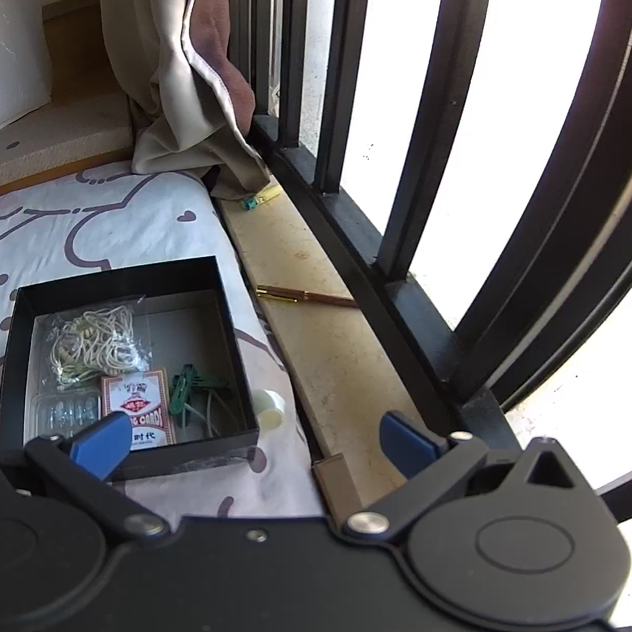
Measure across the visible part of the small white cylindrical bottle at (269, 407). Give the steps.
Actual size ~ 3.6 cm
Edge pixels: (264, 389), (276, 428)
Size in the image = sqrt((276 - 264)**2 + (428 - 389)**2) = 41 px
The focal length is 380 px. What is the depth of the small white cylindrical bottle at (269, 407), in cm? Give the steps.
Depth = focal length * actual size / size in the image = 380 * 3.6 / 41 = 33.4 cm
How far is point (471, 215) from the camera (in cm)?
27.6
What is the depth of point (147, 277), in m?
0.352
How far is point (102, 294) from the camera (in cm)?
35.2
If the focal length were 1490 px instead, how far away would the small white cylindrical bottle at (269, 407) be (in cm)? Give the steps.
Depth = focal length * actual size / size in the image = 1490 * 3.6 / 41 = 130.8 cm
